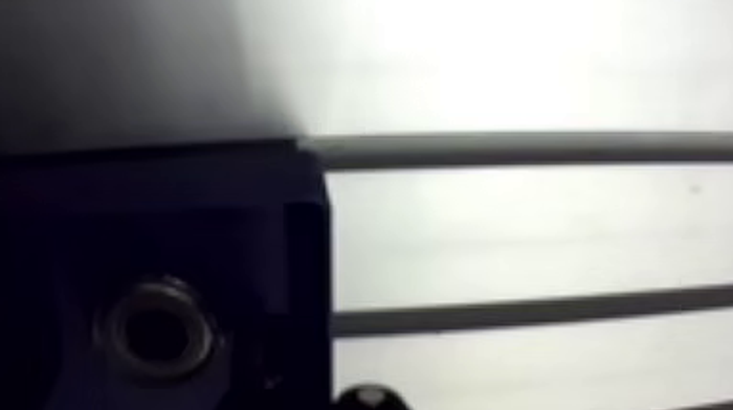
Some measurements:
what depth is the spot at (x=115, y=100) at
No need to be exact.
The spot at (x=115, y=100) is at a depth of 0.17 meters.
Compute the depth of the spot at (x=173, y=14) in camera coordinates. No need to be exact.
In camera coordinates, the spot at (x=173, y=14) has a depth of 0.16 meters.
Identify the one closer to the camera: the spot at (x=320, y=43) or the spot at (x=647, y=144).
Looking at the spot at (x=320, y=43) and the spot at (x=647, y=144), what sits nearer the lens is the spot at (x=320, y=43).
